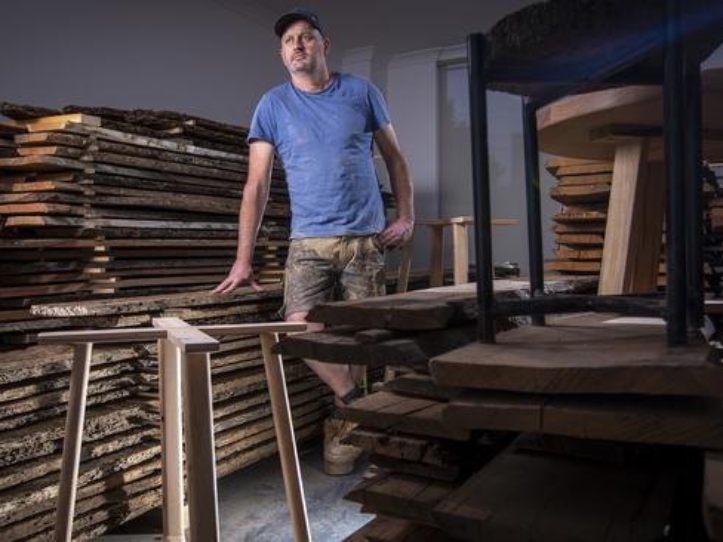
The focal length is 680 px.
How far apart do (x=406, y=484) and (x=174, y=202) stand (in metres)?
3.11

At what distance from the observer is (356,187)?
3.52m

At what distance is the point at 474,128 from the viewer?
133 centimetres

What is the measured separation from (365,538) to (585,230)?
3.64 metres

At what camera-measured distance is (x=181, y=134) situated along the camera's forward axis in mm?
4224

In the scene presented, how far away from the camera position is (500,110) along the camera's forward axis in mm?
7915

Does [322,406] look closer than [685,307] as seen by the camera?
No

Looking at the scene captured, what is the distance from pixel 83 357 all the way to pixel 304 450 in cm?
248

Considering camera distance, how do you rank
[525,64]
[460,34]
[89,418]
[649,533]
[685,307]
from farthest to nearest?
[460,34] → [89,418] → [525,64] → [685,307] → [649,533]

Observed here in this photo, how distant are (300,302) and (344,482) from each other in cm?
103

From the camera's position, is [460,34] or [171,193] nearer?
[171,193]

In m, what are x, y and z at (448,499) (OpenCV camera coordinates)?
(0.13, 0.36, 1.07)

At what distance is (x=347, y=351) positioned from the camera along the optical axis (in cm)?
140

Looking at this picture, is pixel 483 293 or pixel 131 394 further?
pixel 131 394

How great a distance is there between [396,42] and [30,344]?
581 centimetres

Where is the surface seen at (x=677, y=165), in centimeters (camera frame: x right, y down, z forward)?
(51, -17, 114)

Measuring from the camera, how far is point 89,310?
306 centimetres

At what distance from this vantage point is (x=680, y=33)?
1.11 metres

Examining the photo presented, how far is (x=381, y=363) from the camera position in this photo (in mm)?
1346

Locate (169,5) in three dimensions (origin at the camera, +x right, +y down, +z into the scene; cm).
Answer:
(-157, -217, 547)

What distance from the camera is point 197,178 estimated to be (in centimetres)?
438

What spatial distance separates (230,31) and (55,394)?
4.38 meters

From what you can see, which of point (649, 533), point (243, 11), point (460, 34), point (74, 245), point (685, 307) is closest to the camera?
point (649, 533)
